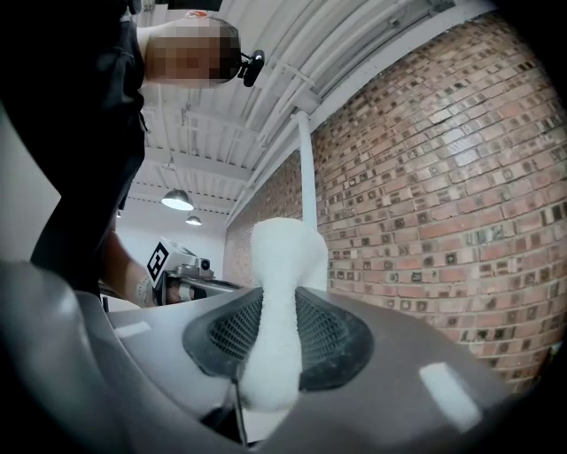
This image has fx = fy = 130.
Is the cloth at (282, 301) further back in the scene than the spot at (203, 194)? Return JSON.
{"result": false}
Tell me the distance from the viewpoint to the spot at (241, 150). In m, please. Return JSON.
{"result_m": 2.13}
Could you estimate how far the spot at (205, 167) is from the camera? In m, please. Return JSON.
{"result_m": 2.18}
